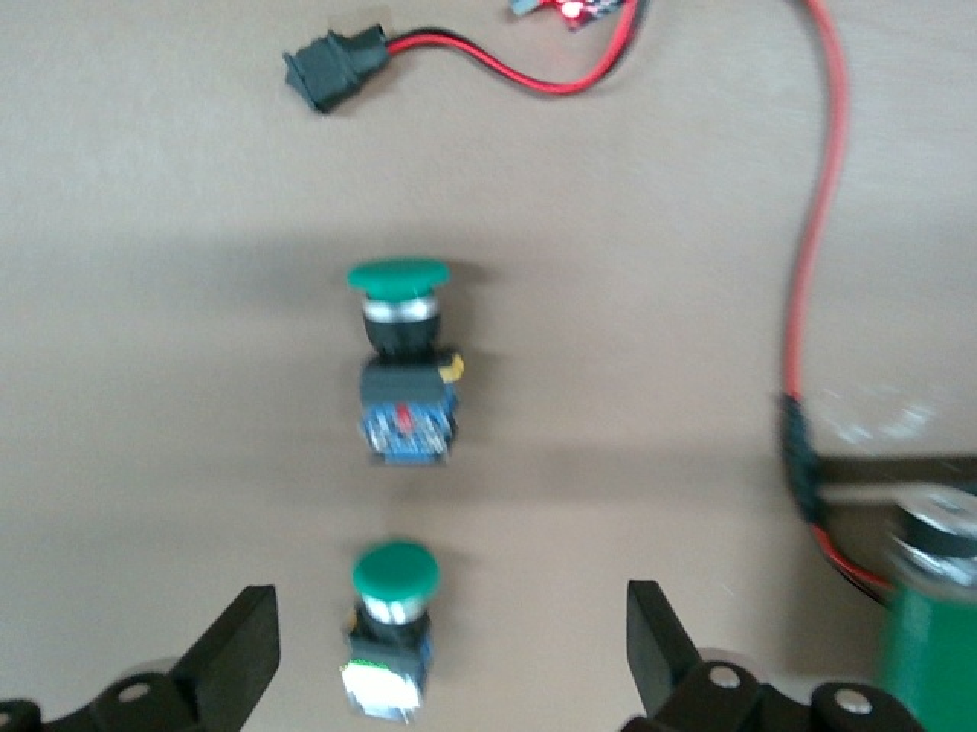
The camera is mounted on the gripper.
Question: Which way should the gripper drift, left or right, to bump into the black connector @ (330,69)?
Answer: Left.

Question: Suppose a robot must pull the black connector, not push it, so it lines up with the image centre. Which side of the black connector should the gripper hold, right or left?
Answer: Right.

Question: If the picture were flipped upside down, would the black connector be above the green-capped button @ (391,281)?
Answer: No.

